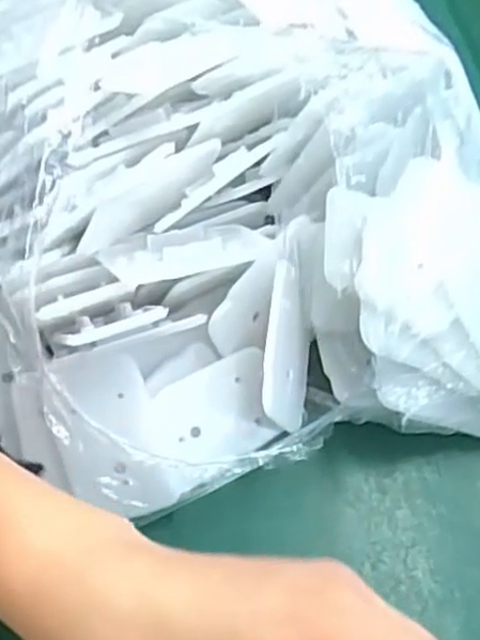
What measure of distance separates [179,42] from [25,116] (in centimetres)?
7.2

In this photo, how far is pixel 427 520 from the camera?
30.8 cm

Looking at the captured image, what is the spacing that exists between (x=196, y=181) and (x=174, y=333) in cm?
6.3

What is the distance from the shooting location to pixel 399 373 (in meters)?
0.30

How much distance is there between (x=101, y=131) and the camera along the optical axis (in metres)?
0.32

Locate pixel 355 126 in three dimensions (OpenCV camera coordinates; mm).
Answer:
(46, -77, 327)

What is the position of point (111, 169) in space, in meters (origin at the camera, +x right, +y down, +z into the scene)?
(-0.053, -0.060, 0.313)

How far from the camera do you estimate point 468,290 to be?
1.001ft

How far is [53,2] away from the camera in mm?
368

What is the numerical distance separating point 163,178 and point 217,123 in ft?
0.10

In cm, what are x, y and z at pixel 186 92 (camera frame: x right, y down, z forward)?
(-2.3, -9.1, 32.4)

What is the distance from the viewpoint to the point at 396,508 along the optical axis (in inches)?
12.29

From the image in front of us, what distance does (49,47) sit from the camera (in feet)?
1.15

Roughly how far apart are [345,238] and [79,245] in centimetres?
10.7

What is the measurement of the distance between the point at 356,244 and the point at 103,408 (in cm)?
12.0

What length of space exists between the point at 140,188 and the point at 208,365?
7.8 centimetres

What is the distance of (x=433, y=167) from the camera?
1.041 feet

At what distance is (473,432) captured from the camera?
0.32 meters
